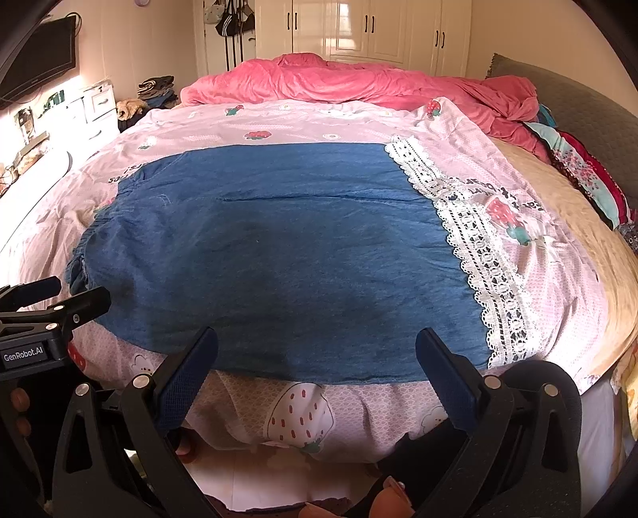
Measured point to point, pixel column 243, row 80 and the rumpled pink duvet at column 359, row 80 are 408 mm apart.
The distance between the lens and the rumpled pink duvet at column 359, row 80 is 678 mm.
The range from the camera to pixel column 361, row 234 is 220 mm.
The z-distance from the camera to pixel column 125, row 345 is 158 mm.
